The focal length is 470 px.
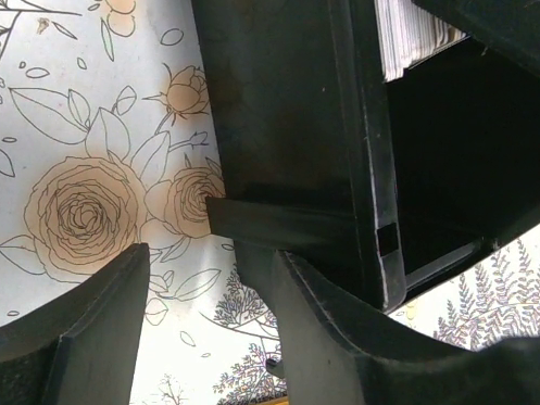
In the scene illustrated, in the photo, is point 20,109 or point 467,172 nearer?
point 20,109

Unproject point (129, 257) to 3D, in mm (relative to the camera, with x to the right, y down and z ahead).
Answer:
(-38, 15, 124)

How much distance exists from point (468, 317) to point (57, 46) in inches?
10.58

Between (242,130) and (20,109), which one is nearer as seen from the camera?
(20,109)

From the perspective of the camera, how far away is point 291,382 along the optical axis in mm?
117

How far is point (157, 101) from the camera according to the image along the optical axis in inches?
6.19

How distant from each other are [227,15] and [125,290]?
0.090m

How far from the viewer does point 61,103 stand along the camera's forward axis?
0.137 metres

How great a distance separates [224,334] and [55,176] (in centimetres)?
8.8

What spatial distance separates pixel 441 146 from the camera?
20.6 cm

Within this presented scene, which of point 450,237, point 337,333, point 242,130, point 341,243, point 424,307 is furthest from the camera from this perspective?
point 424,307

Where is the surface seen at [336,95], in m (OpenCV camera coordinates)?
(0.015, -0.026, 0.113)

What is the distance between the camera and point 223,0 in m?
0.144

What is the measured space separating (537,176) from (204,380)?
5.82 inches

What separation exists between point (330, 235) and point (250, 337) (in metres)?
0.084

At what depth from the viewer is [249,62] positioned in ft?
0.463

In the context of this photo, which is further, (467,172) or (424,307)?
(424,307)

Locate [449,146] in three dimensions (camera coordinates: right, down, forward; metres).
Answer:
(0.075, -0.024, 0.205)

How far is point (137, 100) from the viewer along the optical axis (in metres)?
0.153

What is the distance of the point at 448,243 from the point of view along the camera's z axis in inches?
7.03

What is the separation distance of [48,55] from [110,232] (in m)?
0.059

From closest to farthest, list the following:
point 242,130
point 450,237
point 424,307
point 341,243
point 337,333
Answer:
point 337,333, point 341,243, point 242,130, point 450,237, point 424,307

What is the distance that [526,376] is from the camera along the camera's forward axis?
3.7 centimetres
